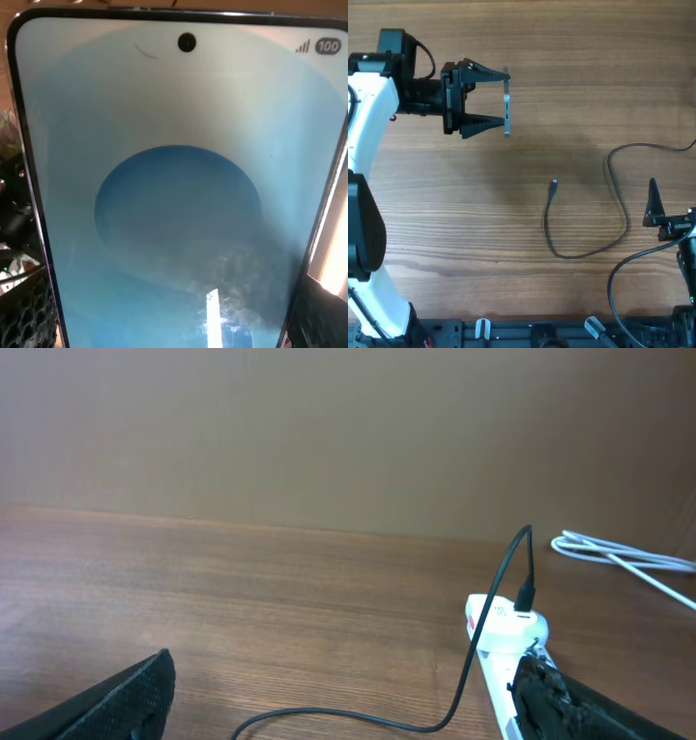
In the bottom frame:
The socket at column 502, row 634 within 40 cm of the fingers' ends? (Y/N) Y.
